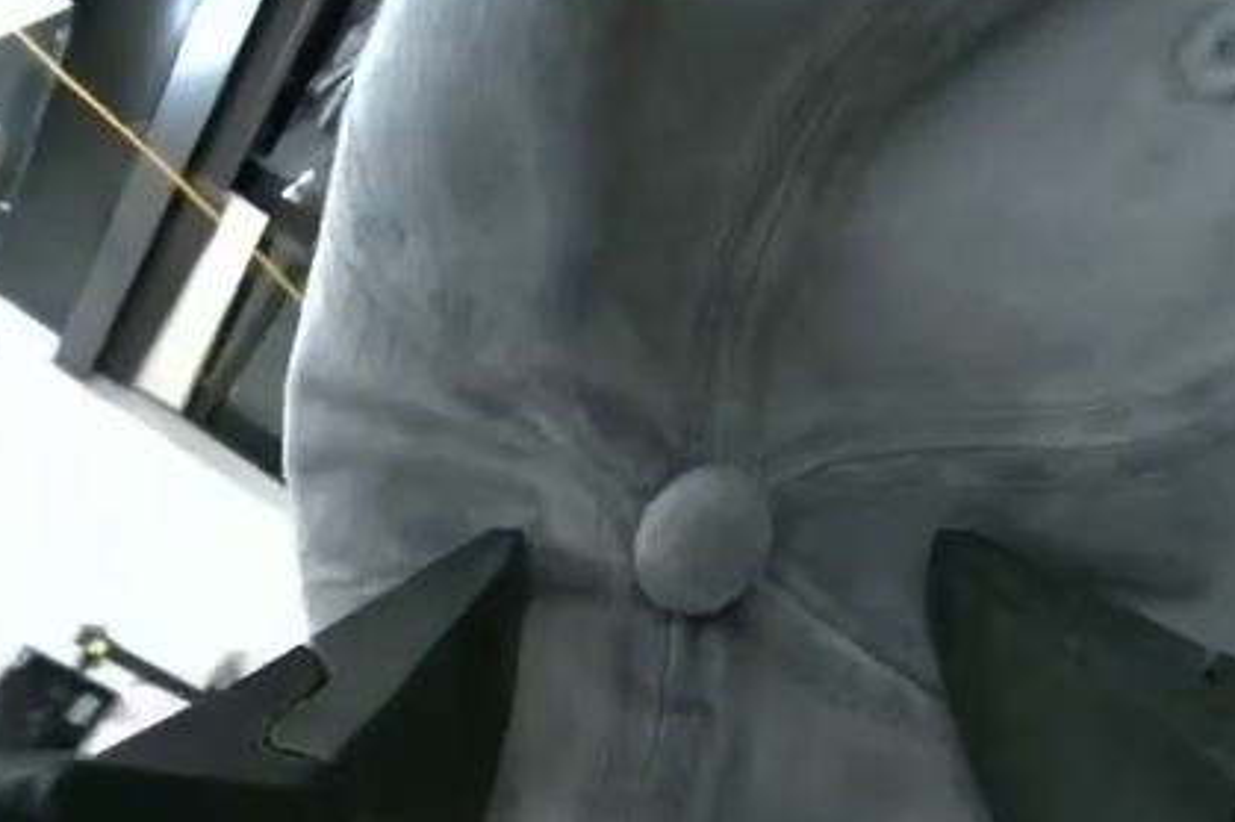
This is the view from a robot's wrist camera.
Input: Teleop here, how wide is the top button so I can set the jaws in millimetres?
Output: 15 millimetres, roughly.
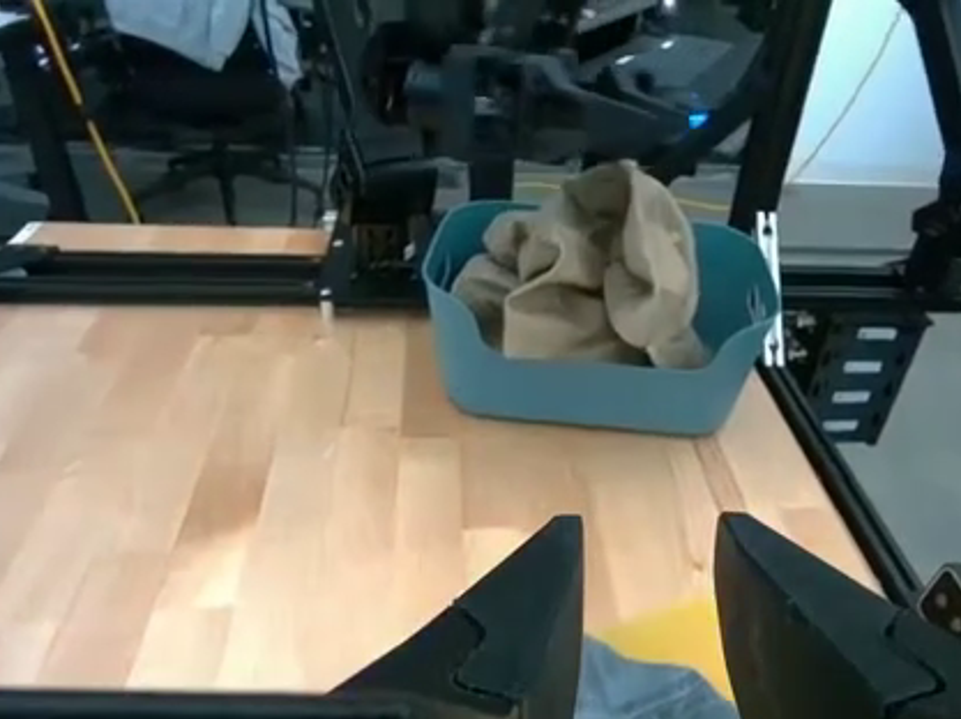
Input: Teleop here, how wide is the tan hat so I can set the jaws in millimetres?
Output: 188 millimetres, roughly.
